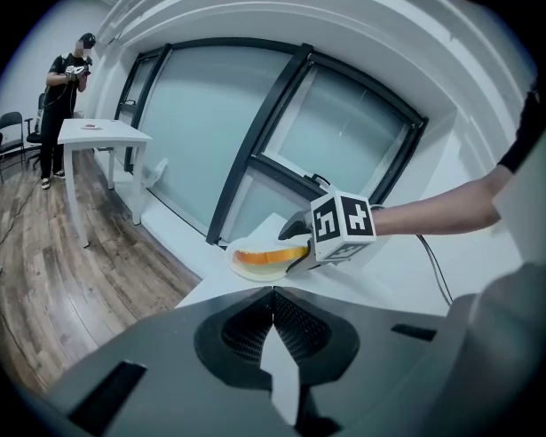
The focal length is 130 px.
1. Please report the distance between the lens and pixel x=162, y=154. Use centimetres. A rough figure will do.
around 106 cm
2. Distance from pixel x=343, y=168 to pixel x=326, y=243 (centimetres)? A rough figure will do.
around 79 cm
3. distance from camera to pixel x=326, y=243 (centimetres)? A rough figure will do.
around 17 cm
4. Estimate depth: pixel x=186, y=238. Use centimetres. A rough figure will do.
around 104 cm
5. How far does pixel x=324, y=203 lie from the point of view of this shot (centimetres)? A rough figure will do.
around 18 cm
